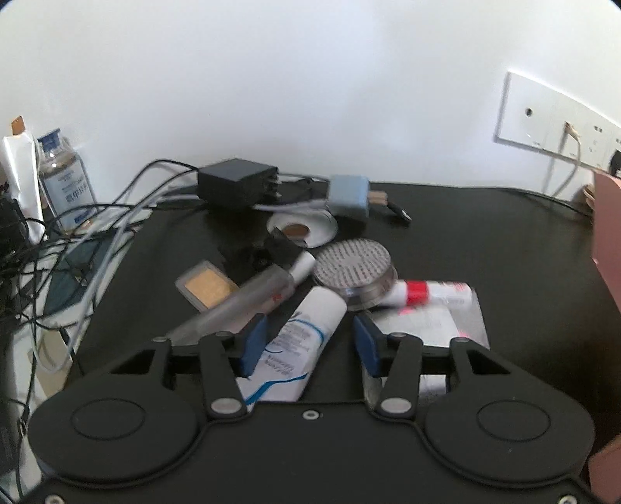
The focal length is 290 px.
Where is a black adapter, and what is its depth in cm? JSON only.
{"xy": [233, 182], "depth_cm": 23.2}
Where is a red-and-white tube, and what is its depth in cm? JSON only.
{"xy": [427, 291], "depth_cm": 17.2}
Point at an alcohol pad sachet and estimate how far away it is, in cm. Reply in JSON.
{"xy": [427, 326], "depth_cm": 15.6}
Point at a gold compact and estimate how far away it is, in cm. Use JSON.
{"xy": [208, 285], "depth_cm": 18.9}
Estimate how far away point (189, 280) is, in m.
0.194
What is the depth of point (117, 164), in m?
0.310
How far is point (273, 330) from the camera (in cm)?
17.1
